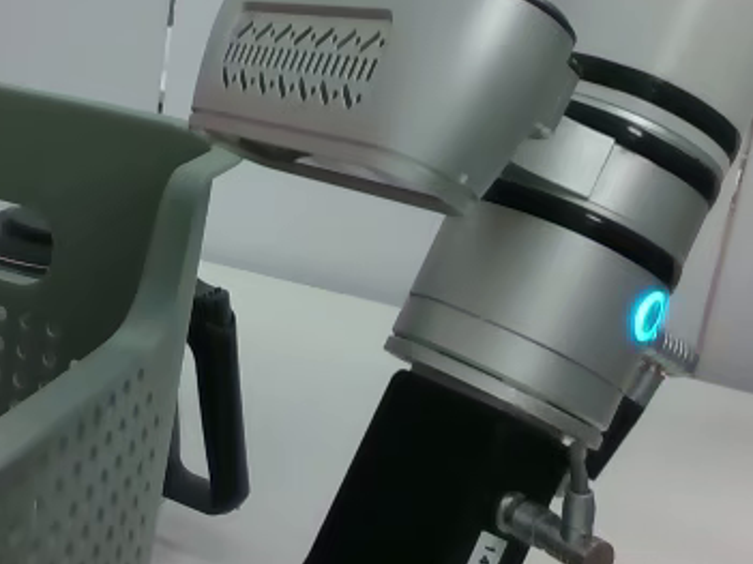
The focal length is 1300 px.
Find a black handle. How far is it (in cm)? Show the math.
Location: (217, 494)
Edge pixels: (202, 513), (233, 312)
Size in pixels = sqrt((233 - 202)**2 + (513 - 312)**2) = 203 px
Actual size ~ 8.4 cm
Distance from the camera = focal length * actual size / size in pixels = 1300 * 8.4 / 203 = 53.8 cm
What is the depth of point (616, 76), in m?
0.30
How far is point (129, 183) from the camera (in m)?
0.40
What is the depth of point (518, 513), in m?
0.29
